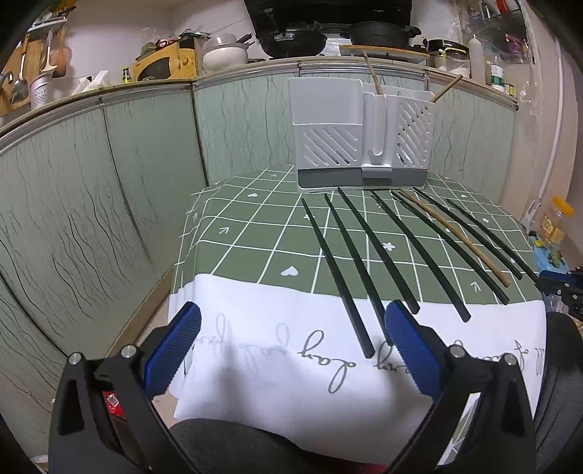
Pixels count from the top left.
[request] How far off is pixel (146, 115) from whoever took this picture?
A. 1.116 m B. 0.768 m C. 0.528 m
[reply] C
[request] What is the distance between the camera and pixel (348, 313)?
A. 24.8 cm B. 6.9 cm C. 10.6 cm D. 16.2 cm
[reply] D
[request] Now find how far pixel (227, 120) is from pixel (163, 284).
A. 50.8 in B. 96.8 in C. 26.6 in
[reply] C
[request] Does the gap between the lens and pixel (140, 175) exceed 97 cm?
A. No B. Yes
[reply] A
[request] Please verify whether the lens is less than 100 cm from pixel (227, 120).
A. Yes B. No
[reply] A
